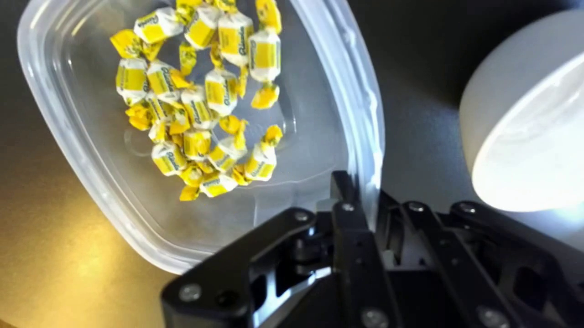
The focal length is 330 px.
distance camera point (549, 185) I'd estimate 0.240 metres.
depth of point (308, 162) 0.219 metres from the camera.
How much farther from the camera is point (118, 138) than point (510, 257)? By about 0.113 metres.
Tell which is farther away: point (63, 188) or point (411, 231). It's point (63, 188).
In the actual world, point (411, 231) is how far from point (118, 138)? They're about 0.189 metres apart.
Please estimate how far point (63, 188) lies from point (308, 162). About 0.211 metres.
